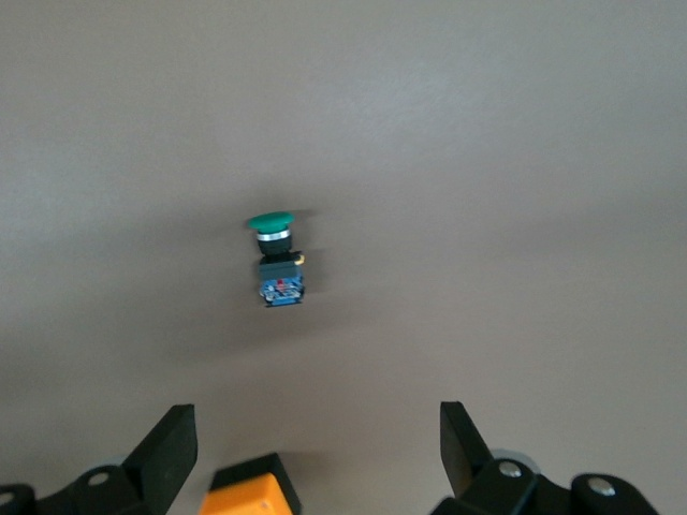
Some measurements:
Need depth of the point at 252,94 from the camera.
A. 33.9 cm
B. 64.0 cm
A. 33.9 cm
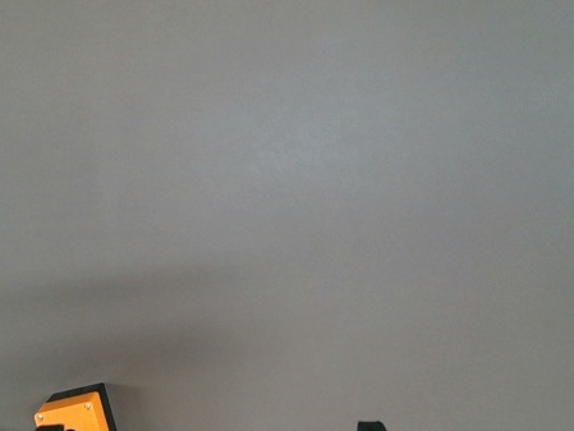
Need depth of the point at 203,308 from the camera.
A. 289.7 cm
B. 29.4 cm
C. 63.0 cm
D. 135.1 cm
C. 63.0 cm
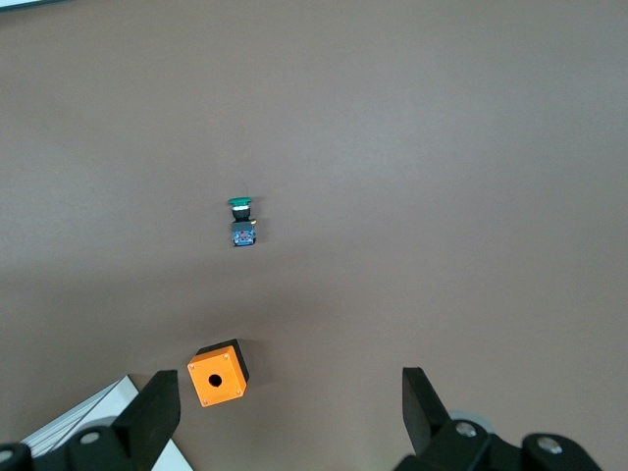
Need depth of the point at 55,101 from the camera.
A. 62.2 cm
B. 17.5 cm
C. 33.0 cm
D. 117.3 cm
A. 62.2 cm
